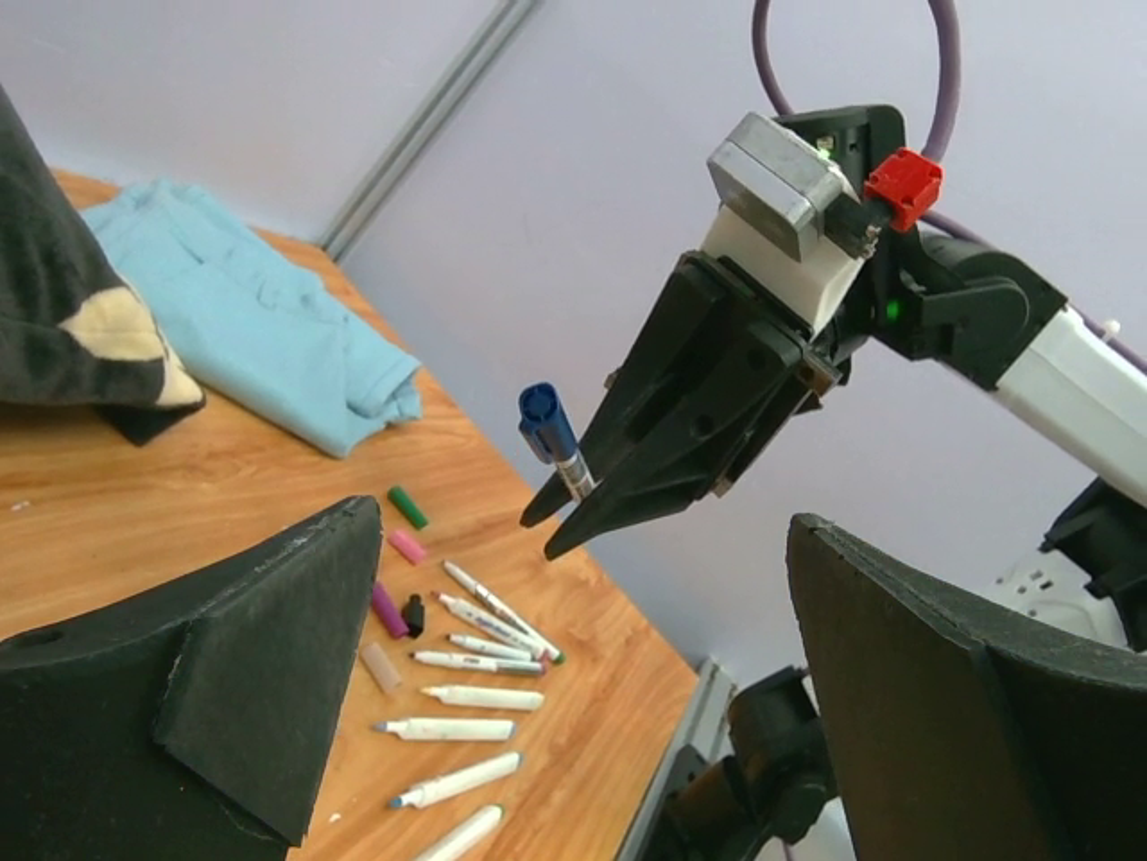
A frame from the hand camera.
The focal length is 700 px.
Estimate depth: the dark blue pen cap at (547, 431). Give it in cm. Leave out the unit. 20.1
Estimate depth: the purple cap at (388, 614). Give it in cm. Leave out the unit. 46.7
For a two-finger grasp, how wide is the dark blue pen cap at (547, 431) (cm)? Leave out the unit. 1.3
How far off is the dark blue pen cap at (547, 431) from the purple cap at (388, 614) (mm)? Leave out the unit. 316
